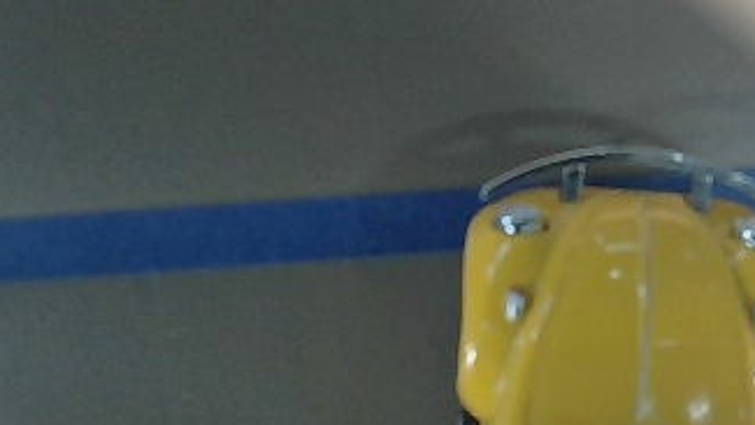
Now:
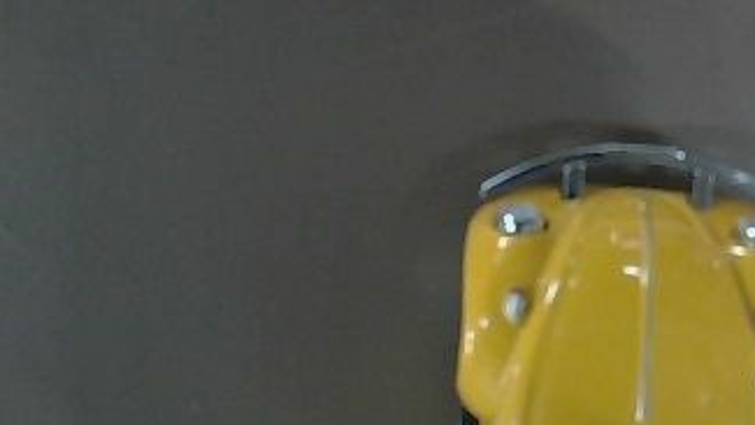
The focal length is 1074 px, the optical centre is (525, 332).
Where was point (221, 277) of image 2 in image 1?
out of view
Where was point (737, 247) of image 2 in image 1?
moved
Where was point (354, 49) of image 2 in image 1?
out of view
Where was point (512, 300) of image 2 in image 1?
moved
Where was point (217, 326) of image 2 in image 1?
out of view
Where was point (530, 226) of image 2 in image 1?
moved
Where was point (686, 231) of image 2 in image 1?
moved
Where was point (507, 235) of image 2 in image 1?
moved
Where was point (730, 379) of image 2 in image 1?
moved
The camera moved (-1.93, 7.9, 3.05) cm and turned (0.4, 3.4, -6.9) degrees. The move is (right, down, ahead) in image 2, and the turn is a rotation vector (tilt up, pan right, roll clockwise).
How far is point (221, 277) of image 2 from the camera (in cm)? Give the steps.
Same point in image 1: out of view, so can't triangulate
Estimated depth ≈ 16.1 cm
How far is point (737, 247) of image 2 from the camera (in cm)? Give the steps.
Same point in image 1: it moved, so can't triangulate
Estimated depth ≈ 14.6 cm
